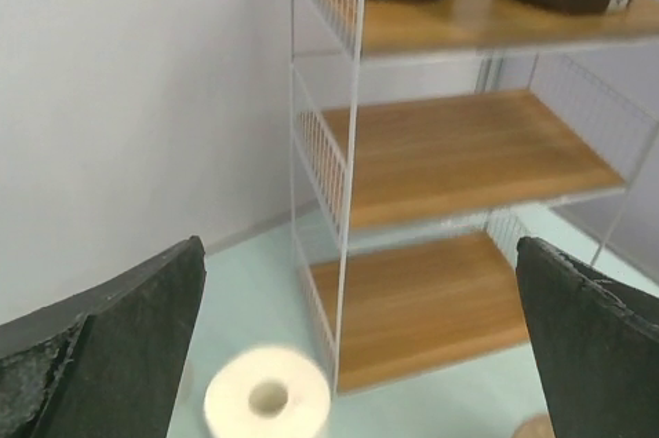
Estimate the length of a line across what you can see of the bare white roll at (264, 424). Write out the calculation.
True span ≈ 10.2 cm
Endpoints: (207, 424), (326, 424)
Span in pixels = 326 − 207 = 119 px
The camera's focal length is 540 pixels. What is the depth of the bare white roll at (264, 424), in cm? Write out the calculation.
Depth = focal length × true span / span in pixels = 540 × 10.2 / 119 = 46.3 cm
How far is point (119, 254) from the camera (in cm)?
68.4
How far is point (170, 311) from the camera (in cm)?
12.5
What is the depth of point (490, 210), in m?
0.496
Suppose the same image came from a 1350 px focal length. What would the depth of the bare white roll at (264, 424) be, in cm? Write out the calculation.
Depth = focal length × true span / span in pixels = 1350 × 10.2 / 119 = 115.7 cm
